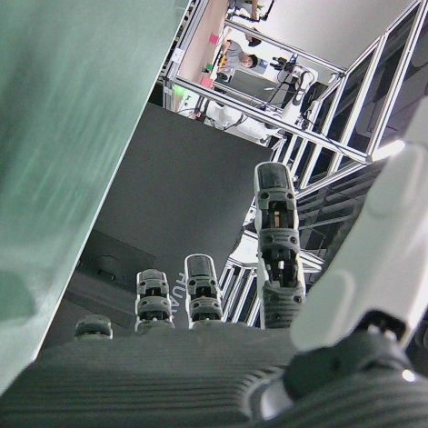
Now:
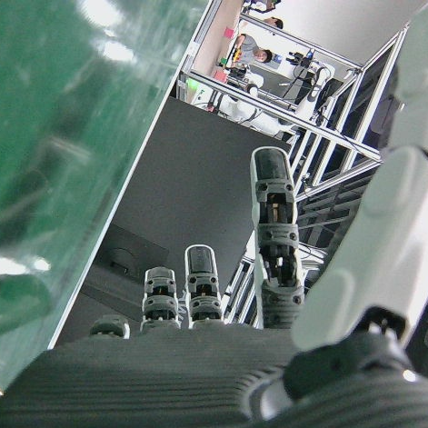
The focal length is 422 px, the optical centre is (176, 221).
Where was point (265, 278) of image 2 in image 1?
moved
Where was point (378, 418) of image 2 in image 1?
on the gripper
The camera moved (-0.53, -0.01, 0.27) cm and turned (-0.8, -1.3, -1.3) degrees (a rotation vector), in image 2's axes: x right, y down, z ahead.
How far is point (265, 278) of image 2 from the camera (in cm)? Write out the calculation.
Same point in image 1: it moved, so can't triangulate
Depth by eye ≈ 16.7 cm
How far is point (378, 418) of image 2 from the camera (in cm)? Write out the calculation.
Same point in image 1: it moves with the camera, so can't triangulate
Depth by eye ≈ 5.5 cm
